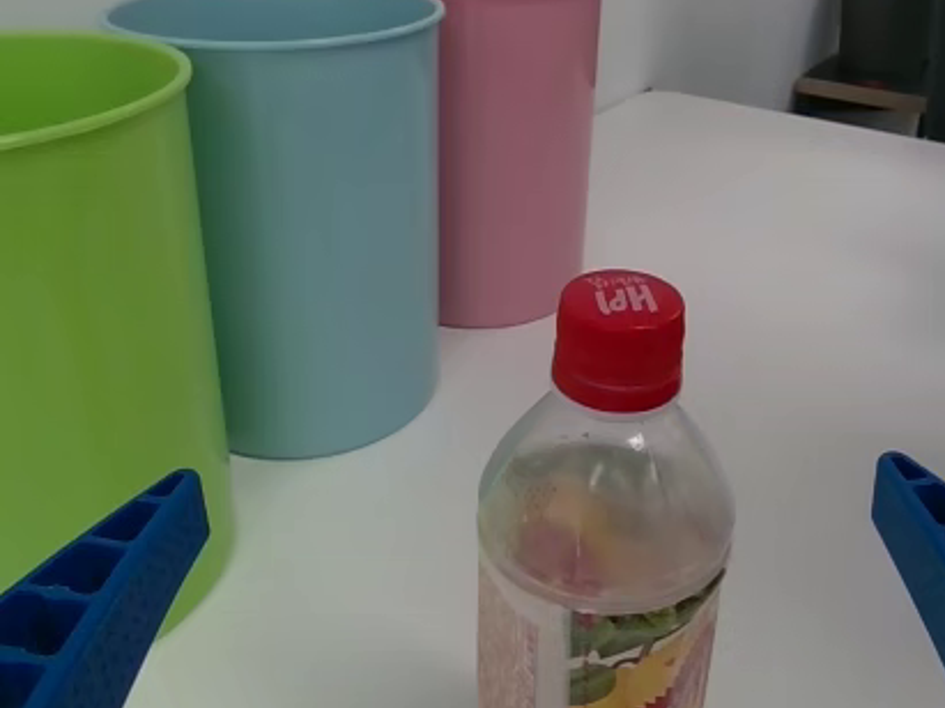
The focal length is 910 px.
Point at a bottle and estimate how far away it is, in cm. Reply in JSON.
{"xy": [603, 545], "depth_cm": 21.0}
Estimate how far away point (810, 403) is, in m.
0.535
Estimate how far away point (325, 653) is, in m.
0.367
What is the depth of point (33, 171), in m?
0.274
